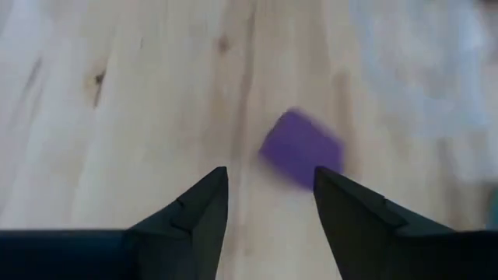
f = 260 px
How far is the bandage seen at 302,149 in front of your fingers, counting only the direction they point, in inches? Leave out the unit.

3.4

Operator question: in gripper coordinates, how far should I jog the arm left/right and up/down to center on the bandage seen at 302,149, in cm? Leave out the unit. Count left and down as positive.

(-3.0, 2.1)

